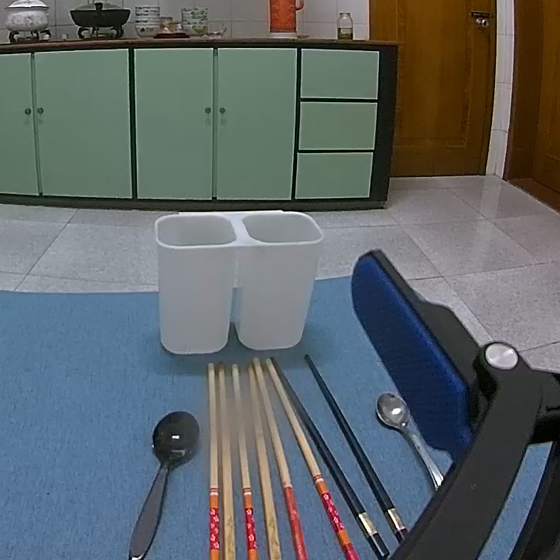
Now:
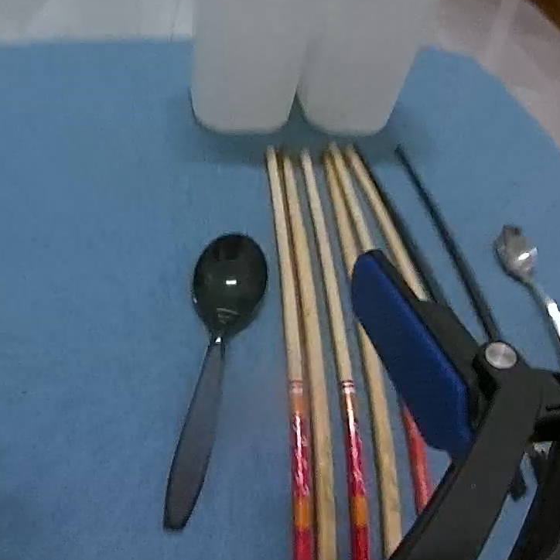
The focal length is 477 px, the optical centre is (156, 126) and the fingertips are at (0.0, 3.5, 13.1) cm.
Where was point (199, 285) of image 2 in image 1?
[156, 439]
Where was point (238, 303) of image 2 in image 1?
[181, 448]
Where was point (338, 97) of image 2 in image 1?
[259, 328]
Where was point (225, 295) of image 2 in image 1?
[172, 444]
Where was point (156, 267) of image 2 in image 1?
[130, 431]
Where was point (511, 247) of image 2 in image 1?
[387, 406]
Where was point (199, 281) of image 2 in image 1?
[156, 436]
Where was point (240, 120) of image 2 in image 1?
[192, 347]
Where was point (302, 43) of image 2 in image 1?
[230, 296]
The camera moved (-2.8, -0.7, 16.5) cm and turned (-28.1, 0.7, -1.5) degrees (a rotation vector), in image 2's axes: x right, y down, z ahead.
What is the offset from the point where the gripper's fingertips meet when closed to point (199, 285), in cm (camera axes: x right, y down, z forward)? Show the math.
Match in image 1: (156, 439)
Lens distortion: too large to triangulate
Estimated depth ≈ 20.6 cm
Right of the camera ≈ 1.9 cm
Down from the camera ≈ 7.1 cm
Offset = (right, down, depth) - fingertips = (1.9, 7.1, 20.6) - (0.0, 3.5, 13.1) = (1.9, 3.6, 7.5) cm
Between the fingers? no
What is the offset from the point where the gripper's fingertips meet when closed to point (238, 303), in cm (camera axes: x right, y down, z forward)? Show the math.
Match in image 1: (181, 448)
Lens distortion: too large to triangulate
Estimated depth ≈ 19.6 cm
Right of the camera ≈ 3.6 cm
Down from the camera ≈ 7.7 cm
Offset = (right, down, depth) - fingertips = (3.6, 7.7, 19.6) - (0.0, 3.5, 13.1) = (3.6, 4.2, 6.5) cm
Between the fingers? no
